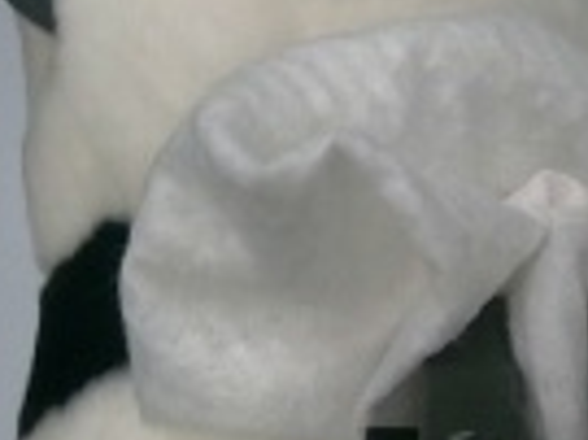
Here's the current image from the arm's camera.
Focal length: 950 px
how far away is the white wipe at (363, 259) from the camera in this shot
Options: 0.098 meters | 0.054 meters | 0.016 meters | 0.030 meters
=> 0.098 meters
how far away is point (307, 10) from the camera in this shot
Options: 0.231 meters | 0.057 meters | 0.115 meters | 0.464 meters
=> 0.115 meters
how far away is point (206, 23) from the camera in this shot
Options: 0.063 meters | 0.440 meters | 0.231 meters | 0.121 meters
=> 0.121 meters
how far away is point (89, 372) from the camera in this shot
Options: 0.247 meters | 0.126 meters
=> 0.126 meters
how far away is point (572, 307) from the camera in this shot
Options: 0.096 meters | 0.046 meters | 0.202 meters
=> 0.096 meters
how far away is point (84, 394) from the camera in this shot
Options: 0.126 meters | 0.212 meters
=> 0.126 meters
